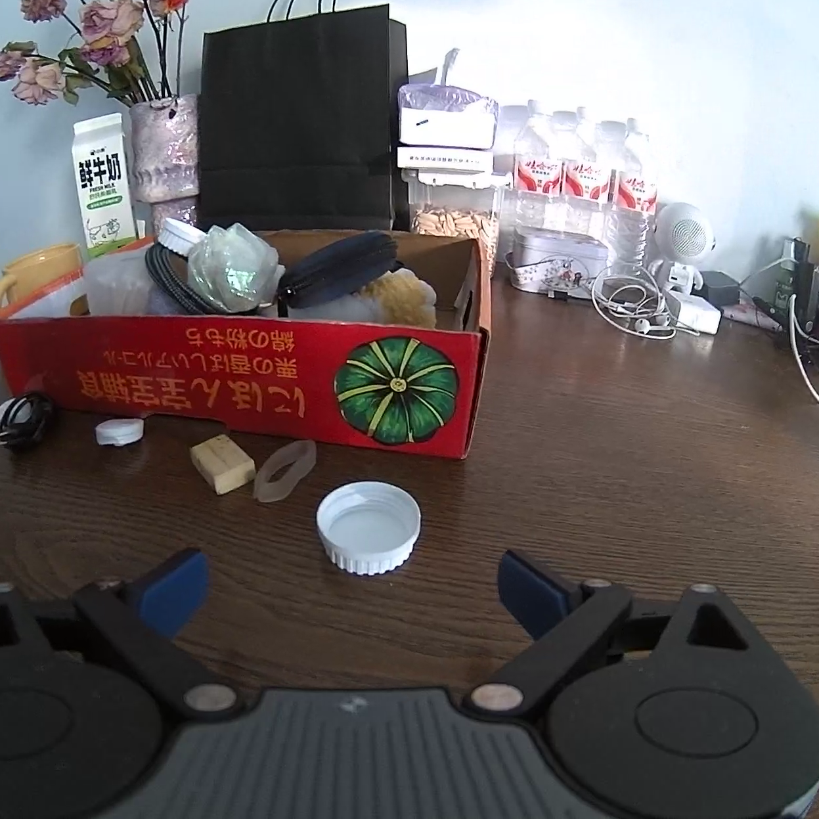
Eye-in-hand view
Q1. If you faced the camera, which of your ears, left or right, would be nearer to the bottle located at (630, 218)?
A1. left

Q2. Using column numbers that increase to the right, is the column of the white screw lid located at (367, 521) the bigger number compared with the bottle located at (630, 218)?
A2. no

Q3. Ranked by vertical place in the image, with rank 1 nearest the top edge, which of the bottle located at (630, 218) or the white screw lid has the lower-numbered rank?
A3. the bottle

